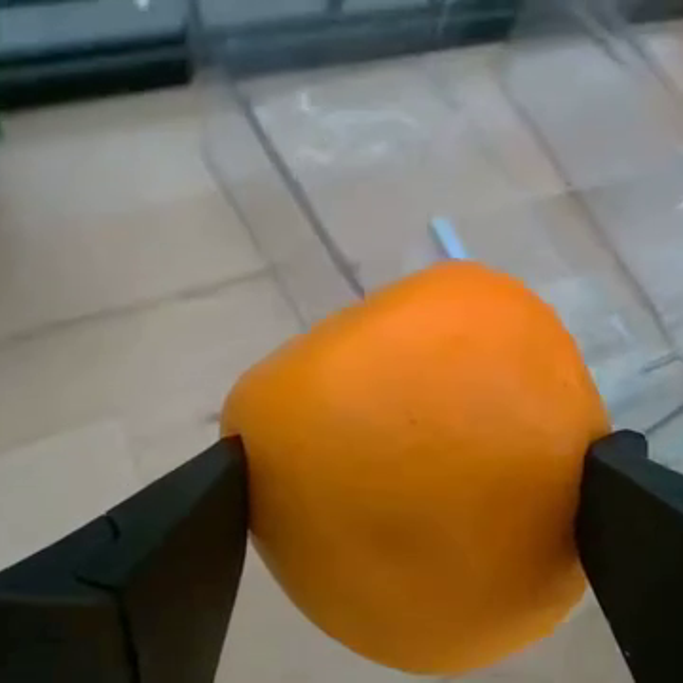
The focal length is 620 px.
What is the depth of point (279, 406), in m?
0.097
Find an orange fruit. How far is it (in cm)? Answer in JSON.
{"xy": [410, 465], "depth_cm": 8.9}
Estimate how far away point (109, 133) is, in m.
0.305
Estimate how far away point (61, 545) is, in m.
0.066
